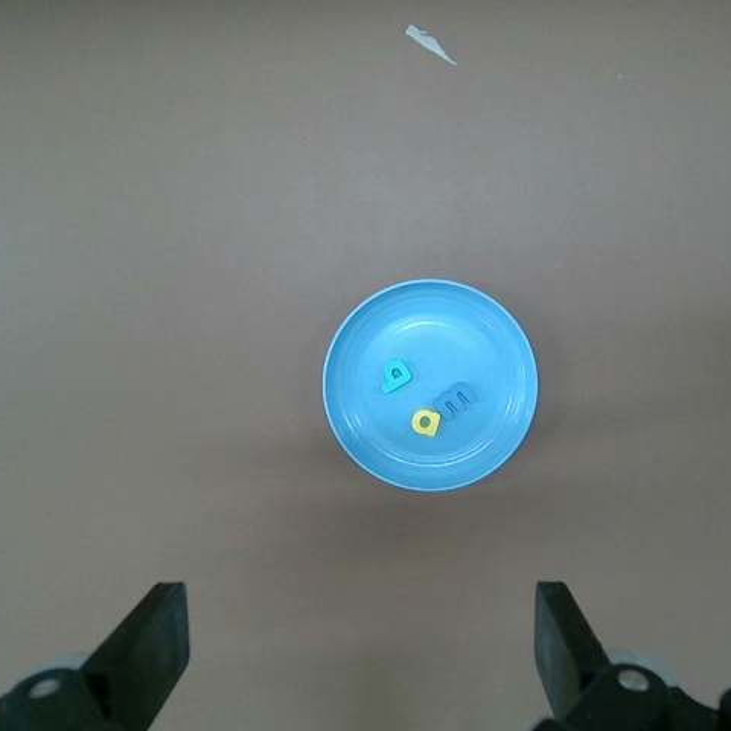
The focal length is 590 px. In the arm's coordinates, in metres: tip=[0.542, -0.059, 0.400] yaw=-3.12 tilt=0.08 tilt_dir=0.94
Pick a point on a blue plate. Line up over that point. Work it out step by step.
Blue plate: pixel (366, 442)
Going straight down, the gripper lands at: (410, 373)
Error right in the picture ≈ -0.043 m
Error up in the picture ≈ -0.065 m
Picture right, in the arm's axes = (cos(yaw), sin(yaw)) = (cos(-3.12), sin(-3.12)) = (-1.000, -0.022)
Picture up, in the arm's axes = (-sin(yaw), cos(yaw)) = (0.022, -1.000)
Move = error right × picture right + error up × picture up = -0.043 × (-1.000, -0.022) + (-0.065) × (0.022, -1.000) = (0.042, 0.066) m
New position = tip + move = (0.542, -0.059) + (0.042, 0.066) = (0.584, 0.007) m
Length of the move = √(0.042² + 0.066²) = 0.078 m
Already lined up (within 0.02 m)? 0.078 ≥ 0.02, so no
